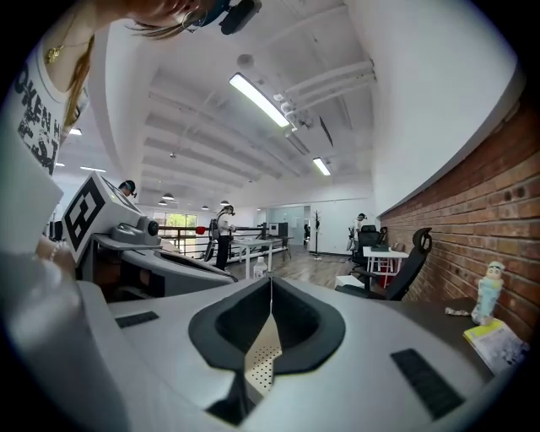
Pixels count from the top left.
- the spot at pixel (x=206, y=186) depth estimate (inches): 219.1
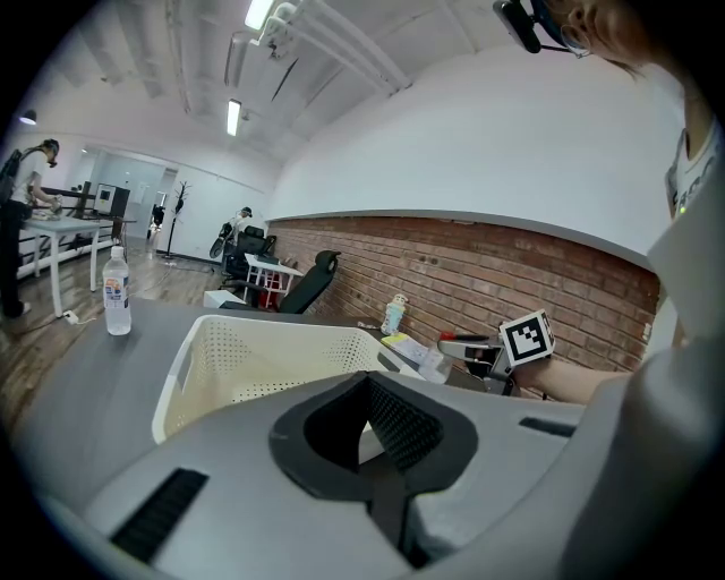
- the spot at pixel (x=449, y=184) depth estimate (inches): 27.9
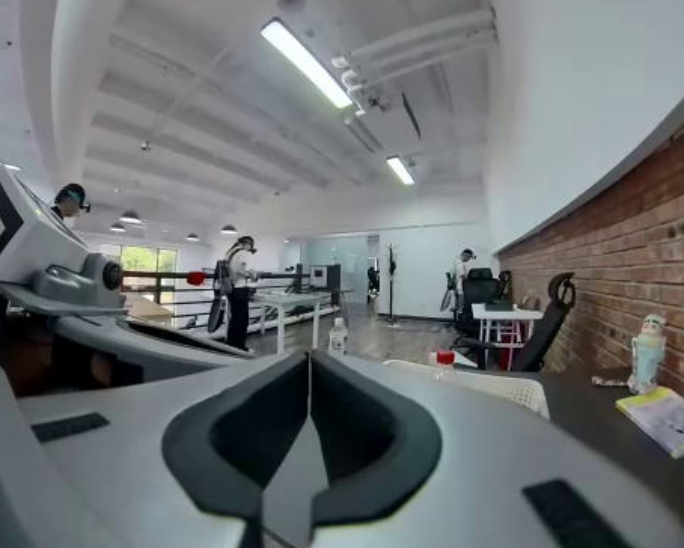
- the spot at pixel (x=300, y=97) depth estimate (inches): 98.1
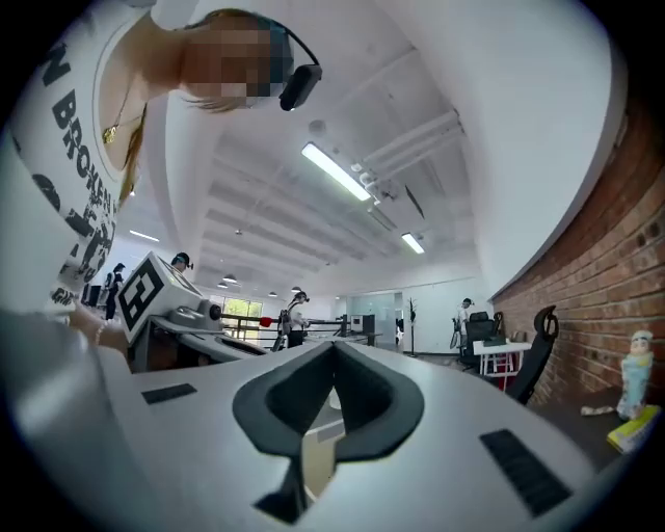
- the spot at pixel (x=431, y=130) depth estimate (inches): 45.4
